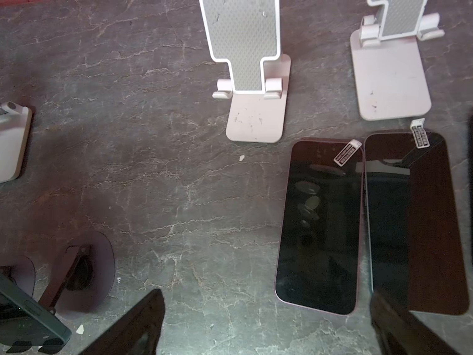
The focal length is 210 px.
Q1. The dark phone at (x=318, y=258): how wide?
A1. ~70 millimeters

